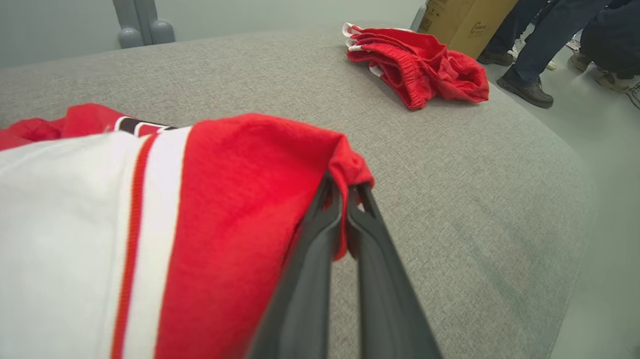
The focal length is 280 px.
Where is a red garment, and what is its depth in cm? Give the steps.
Pixel: (426, 70)
Endpoints: (410, 108), (419, 33)
Size in the image = sqrt((419 - 410)^2 + (108 - 33)^2) = 76 px
Actual size ≈ 7.8 cm
Distance = focal length * actual size / size in the image = 280 * 7.8 / 76 = 28.7 cm
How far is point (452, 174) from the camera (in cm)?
26.5
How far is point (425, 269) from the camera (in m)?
0.20
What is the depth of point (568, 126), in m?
1.20
